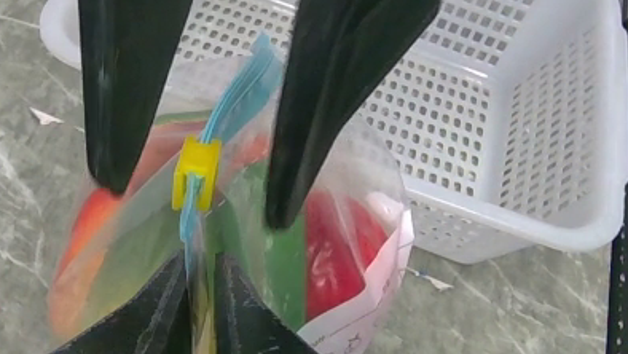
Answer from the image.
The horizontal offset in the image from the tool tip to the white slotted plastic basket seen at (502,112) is 8.8 inches to the right.
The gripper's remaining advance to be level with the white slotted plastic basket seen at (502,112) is 11.5 inches.
